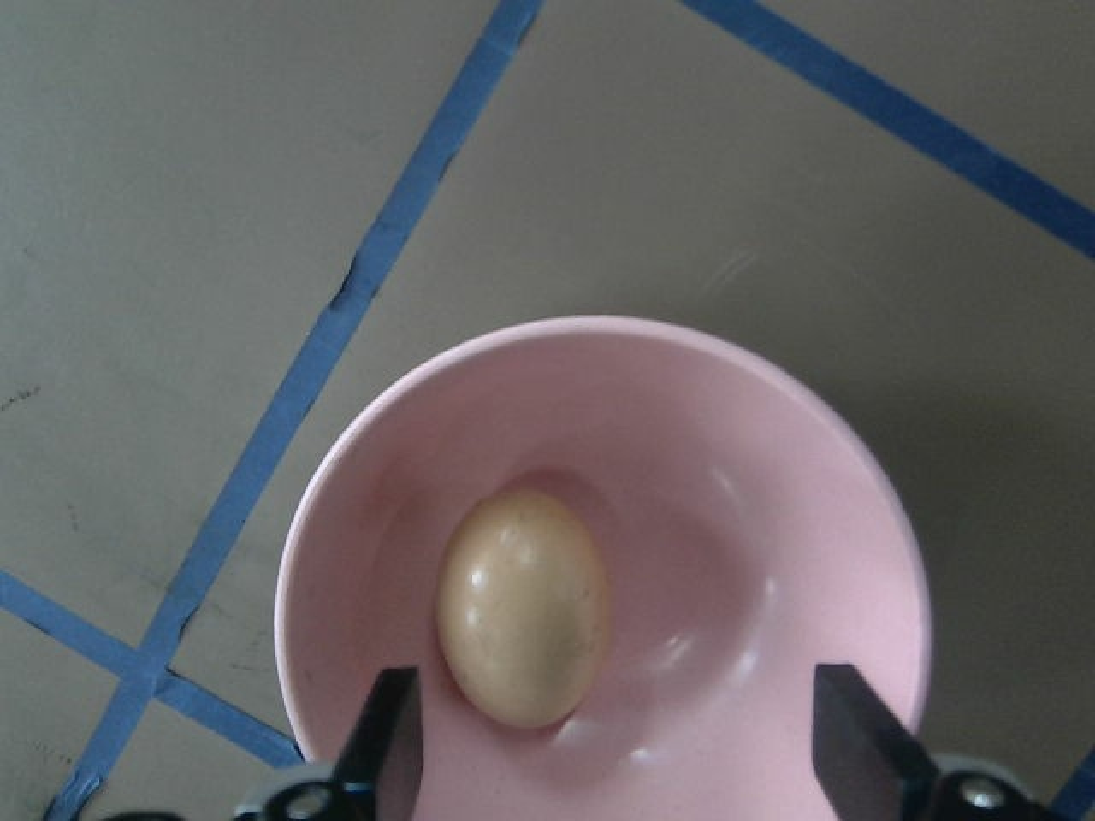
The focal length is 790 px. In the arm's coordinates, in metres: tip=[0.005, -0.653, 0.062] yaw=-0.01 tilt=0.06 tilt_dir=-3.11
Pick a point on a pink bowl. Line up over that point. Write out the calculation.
Pink bowl: pixel (762, 556)
Spot straight below the gripper: (611, 637)
Gap right in the image ≈ 0.038 m
Gap up in the image ≈ 0.017 m
Image right, in the arm's axes = (cos(yaw), sin(yaw)) = (cos(-0.01), sin(-0.01)) = (1.000, -0.010)
Image up, in the arm's axes = (-sin(yaw), cos(yaw)) = (0.010, 1.000)
Move = gap right × image right + gap up × image up = 0.038 × (1.000, -0.010) + 0.017 × (0.010, 1.000) = (0.038, 0.017) m
New position = tip + move = (0.005, -0.653) + (0.038, 0.017) = (0.043, -0.636) m
Length of the move = √(0.038² + 0.017²) = 0.042 m
Lined up before moving (within 0.02 m)? 0.042 ≥ 0.02, so no
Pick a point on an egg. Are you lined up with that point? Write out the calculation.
Egg: pixel (522, 582)
Spot straight below the gripper: (611, 637)
Gap right in the image ≈ -0.021 m
Gap up in the image ≈ 0.016 m
Image right, in the arm's axes = (cos(yaw), sin(yaw)) = (cos(-0.01), sin(-0.01)) = (1.000, -0.010)
Image up, in the arm's axes = (-sin(yaw), cos(yaw)) = (0.010, 1.000)
Move = gap right × image right + gap up × image up = -0.021 × (1.000, -0.010) + 0.016 × (0.010, 1.000) = (-0.021, 0.016) m
New position = tip + move = (0.005, -0.653) + (-0.021, 0.016) = (-0.016, -0.637) m
Length of the move = √((-0.021)² + 0.016²) = 0.026 m
Lined up (within 0.02 m)? 0.026 ≥ 0.02, so no
